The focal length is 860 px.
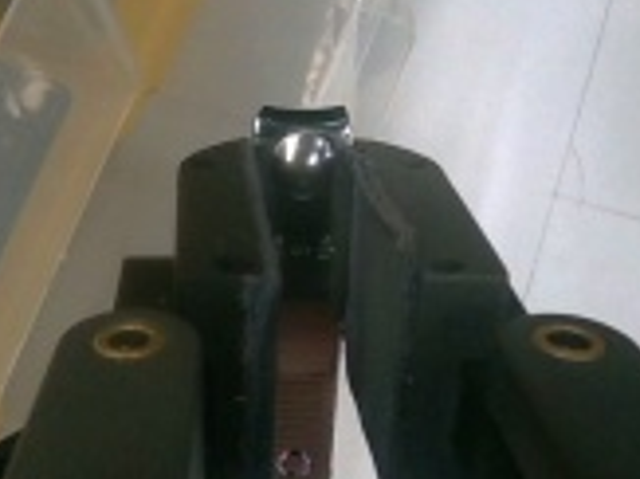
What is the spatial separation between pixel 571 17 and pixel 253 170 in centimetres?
20.3

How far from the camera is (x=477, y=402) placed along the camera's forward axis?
0.088 metres

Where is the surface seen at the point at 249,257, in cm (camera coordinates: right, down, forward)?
(-0.8, 0.2, 9.0)

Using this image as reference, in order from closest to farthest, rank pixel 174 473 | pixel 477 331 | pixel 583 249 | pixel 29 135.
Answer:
pixel 174 473 → pixel 477 331 → pixel 29 135 → pixel 583 249

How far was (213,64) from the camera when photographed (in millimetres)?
246

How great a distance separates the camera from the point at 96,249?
256 millimetres

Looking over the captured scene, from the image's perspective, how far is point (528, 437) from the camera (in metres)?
0.073

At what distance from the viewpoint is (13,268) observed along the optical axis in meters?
0.221

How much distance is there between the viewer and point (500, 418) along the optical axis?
0.262 feet

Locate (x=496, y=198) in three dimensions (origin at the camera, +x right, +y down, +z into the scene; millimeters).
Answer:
(52, -12, 263)

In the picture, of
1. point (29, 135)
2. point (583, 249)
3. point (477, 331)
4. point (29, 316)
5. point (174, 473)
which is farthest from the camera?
point (583, 249)

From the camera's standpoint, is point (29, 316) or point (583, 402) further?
point (29, 316)

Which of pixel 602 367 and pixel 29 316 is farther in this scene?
pixel 29 316

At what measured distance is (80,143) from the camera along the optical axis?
241 millimetres

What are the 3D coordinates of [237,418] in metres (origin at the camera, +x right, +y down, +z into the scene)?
(-0.009, 0.019, 0.088)

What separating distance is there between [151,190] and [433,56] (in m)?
0.100

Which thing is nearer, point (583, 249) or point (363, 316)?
point (363, 316)

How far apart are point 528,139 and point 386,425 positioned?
0.630 ft

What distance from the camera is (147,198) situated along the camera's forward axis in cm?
26.2

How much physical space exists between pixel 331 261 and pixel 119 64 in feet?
0.471

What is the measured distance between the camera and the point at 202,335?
0.087 metres

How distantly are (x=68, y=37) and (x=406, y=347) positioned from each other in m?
0.150

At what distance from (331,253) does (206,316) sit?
3.3 centimetres
